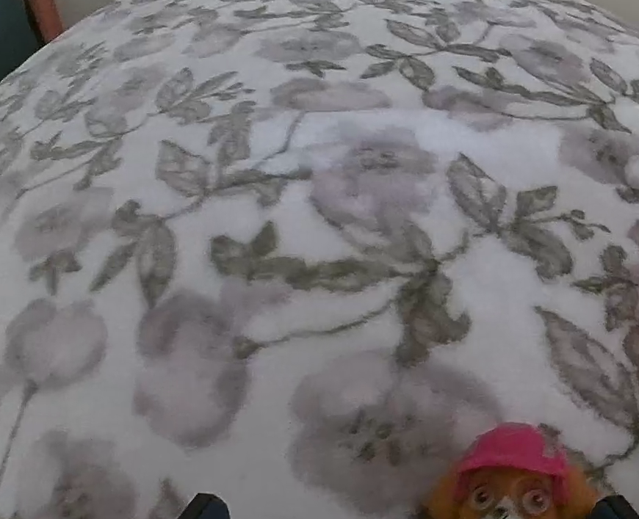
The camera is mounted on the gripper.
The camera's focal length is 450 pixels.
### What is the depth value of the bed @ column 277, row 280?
It's about 18 centimeters away.

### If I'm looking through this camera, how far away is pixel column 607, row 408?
13 centimeters from the camera.

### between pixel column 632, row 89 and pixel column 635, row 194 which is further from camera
Pixel column 632, row 89, I'd say.

